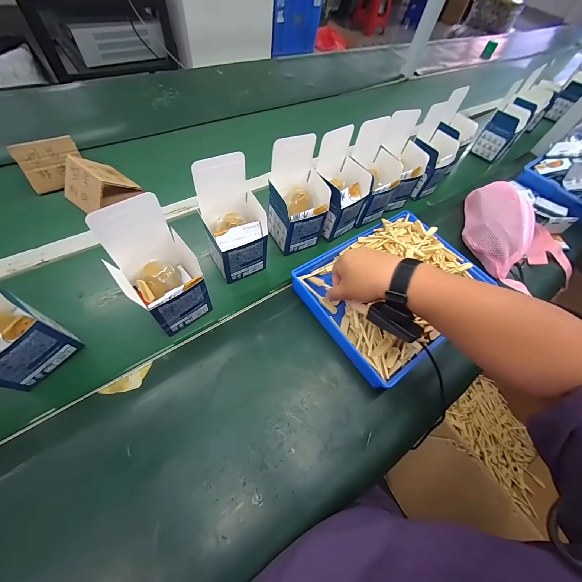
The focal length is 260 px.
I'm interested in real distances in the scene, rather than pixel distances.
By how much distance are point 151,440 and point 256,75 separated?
43.67 inches

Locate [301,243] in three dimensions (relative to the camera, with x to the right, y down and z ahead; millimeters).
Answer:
(21, -93, 506)

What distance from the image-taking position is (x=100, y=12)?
5.214 ft

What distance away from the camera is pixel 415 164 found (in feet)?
1.879

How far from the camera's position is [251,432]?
0.349 m

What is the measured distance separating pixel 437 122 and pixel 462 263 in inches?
14.50

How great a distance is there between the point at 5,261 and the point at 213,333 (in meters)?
0.367

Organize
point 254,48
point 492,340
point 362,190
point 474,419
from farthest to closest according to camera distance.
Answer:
point 254,48 → point 474,419 → point 362,190 → point 492,340

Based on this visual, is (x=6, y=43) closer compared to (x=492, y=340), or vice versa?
(x=492, y=340)

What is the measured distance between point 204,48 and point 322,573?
2.485 metres

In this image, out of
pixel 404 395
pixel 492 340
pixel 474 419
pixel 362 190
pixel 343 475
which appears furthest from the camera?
pixel 474 419

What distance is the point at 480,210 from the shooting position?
1.922ft

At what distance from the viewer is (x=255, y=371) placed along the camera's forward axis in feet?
1.277

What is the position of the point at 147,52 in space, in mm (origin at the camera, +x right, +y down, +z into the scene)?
(-887, -1475, 1594)

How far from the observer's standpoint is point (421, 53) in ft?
3.212

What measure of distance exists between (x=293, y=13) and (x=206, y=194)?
2.299m

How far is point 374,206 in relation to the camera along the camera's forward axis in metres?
0.538

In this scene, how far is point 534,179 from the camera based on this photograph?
700 millimetres

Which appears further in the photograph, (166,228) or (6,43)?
(6,43)

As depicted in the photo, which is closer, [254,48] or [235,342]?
[235,342]

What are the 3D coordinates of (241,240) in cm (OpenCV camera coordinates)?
(-8.2, -8.4, 42.7)

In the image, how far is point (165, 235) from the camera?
1.192 feet

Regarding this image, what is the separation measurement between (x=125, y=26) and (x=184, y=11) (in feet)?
1.183
